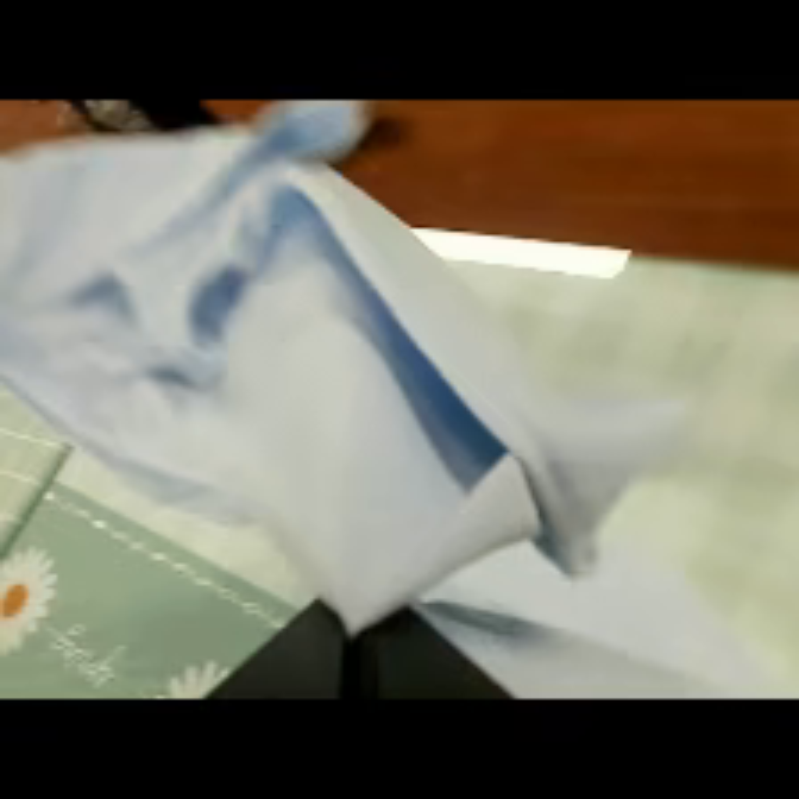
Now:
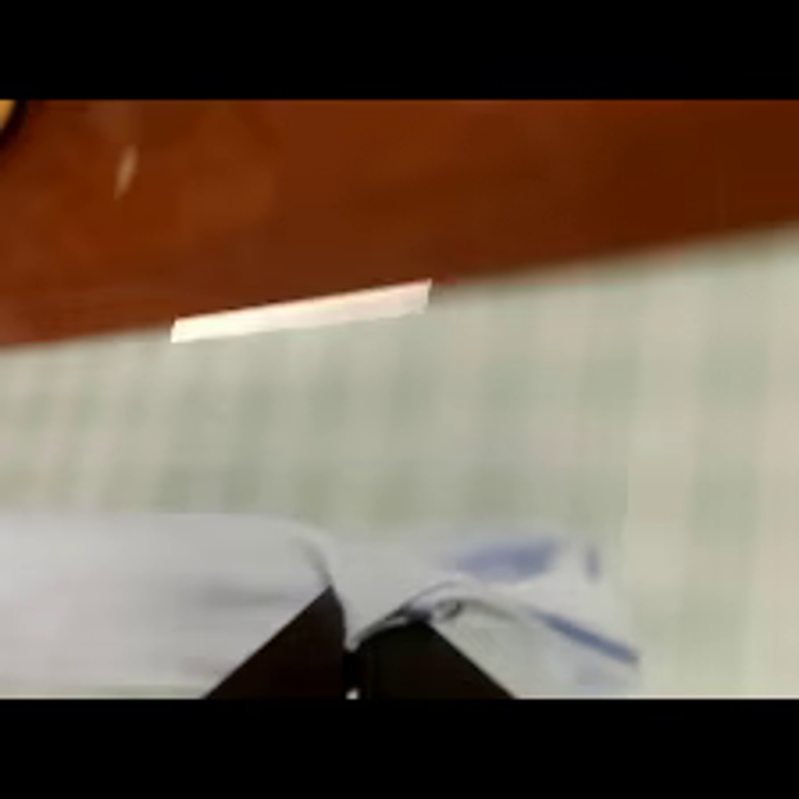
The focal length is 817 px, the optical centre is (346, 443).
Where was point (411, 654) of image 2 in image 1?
on the gripper
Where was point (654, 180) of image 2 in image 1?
out of view
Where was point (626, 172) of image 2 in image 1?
out of view
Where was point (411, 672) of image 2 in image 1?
on the gripper
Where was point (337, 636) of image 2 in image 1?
on the gripper
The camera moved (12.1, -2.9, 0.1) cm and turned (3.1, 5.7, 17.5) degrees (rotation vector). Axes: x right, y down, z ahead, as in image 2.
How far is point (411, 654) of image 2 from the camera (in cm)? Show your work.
Match in image 1: it moves with the camera, so can't triangulate
Depth ~ 14.9 cm
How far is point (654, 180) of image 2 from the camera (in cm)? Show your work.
Match in image 1: out of view, so can't triangulate
Depth ~ 52.1 cm
